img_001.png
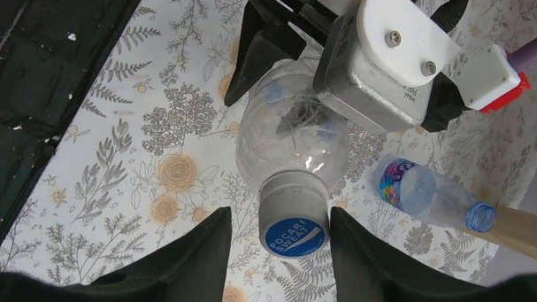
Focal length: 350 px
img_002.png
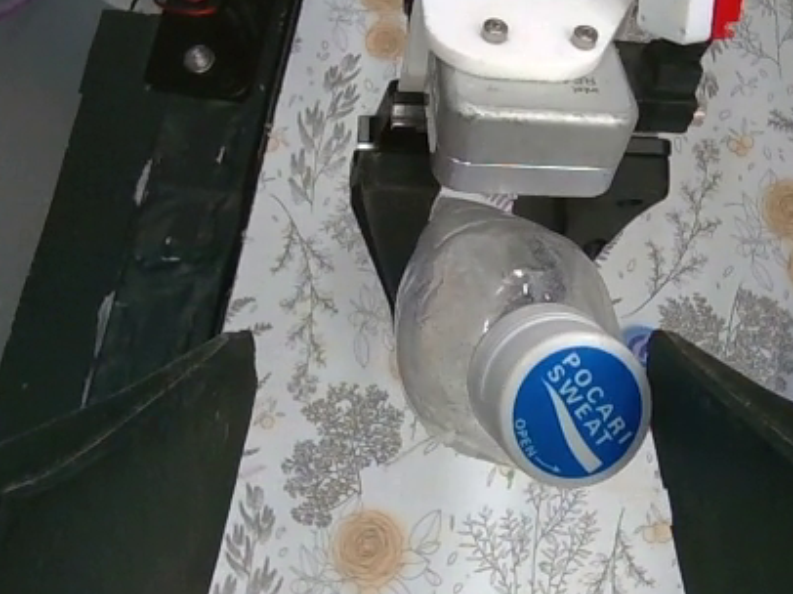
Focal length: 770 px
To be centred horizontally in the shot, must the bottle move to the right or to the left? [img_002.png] left
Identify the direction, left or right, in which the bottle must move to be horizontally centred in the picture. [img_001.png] left
